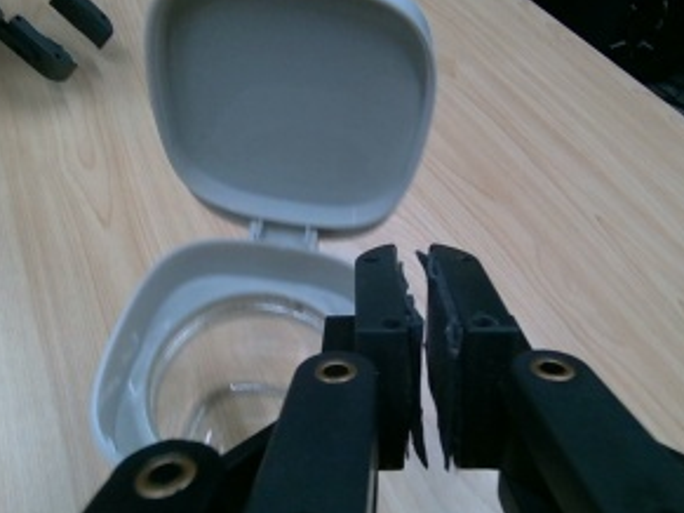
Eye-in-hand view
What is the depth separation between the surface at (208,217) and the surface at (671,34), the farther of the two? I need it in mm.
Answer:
1356
